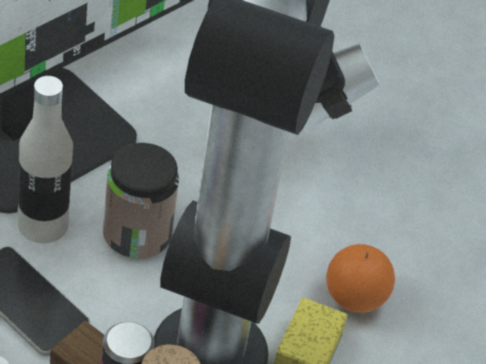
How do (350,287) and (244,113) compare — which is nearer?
(244,113)

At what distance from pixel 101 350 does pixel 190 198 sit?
0.301 metres

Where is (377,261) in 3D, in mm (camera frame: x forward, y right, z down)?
(1811, 155, 91)

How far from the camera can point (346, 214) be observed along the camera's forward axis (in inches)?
76.85

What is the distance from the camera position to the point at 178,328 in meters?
1.759

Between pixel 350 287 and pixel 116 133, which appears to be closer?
pixel 350 287

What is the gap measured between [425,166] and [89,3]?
483 millimetres

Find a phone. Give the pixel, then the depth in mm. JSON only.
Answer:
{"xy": [34, 304], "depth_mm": 1791}

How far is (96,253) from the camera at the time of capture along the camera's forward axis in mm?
1862

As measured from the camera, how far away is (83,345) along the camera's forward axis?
1703 mm

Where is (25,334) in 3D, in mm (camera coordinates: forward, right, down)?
(1761, -243, 171)

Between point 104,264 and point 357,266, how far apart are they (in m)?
0.297

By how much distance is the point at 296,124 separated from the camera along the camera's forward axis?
4.573 feet

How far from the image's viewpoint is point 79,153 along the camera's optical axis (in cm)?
195.3

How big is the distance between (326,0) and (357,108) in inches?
16.77

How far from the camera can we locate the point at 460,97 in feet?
6.951

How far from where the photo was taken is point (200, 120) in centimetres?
203.1

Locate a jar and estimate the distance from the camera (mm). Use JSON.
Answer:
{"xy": [140, 200], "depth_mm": 1786}

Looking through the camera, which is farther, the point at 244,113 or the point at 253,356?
the point at 253,356
